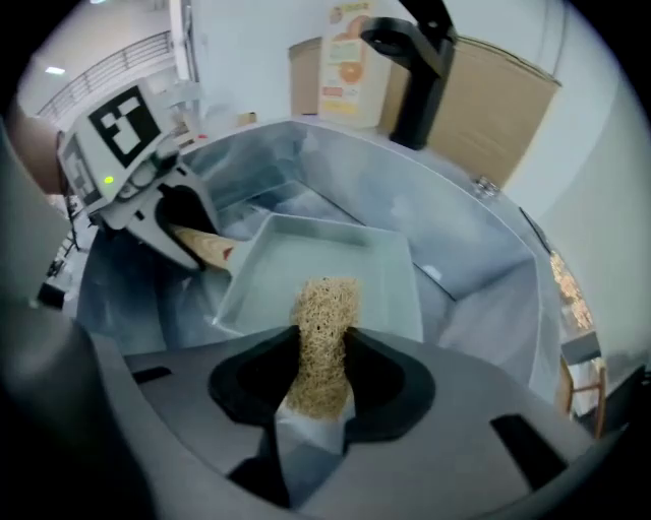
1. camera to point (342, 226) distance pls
Looks like 0.210 metres.
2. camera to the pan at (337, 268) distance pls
Looks like 0.207 metres.
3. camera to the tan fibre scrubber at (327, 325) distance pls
Looks like 0.095 metres.
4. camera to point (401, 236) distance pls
Looks like 0.204 metres.
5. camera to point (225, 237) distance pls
Looks like 0.227 metres.
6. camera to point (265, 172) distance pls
Looks like 0.279 metres.
